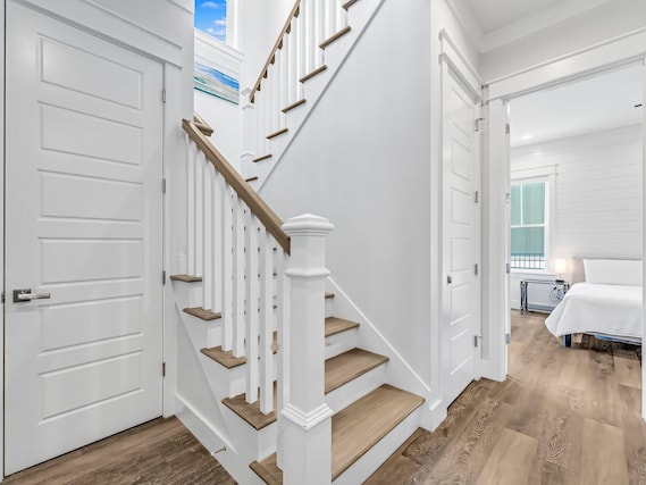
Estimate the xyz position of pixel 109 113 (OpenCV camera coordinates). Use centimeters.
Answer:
(-122, -74, 173)

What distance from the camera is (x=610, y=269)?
4550mm

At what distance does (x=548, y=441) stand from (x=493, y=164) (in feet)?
6.49

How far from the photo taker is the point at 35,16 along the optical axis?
1.49 metres

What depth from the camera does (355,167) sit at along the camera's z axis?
7.59 feet

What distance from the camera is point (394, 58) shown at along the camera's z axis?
2084 millimetres

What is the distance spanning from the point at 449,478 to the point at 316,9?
3390mm

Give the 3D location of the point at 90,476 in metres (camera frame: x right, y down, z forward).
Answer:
(-1.10, 1.10, 1.43)

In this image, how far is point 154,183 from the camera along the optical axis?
192 cm

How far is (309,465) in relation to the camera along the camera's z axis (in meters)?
1.13

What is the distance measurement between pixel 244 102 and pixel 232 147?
0.69 metres

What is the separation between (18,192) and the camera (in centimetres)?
144

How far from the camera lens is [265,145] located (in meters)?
3.17

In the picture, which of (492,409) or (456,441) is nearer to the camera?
(456,441)

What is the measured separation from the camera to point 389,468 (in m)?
1.57

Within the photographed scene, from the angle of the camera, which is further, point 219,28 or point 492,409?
point 219,28

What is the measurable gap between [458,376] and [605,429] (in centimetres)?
83

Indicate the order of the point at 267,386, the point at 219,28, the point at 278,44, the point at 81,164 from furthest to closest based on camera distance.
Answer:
the point at 219,28 → the point at 278,44 → the point at 81,164 → the point at 267,386

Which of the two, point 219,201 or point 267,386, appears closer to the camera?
point 267,386

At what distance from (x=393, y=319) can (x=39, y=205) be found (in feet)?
6.87

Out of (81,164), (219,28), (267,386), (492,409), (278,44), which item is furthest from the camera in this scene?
(219,28)

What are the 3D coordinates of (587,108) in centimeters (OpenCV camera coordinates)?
(336, -171, 412)

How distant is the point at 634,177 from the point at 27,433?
697 cm
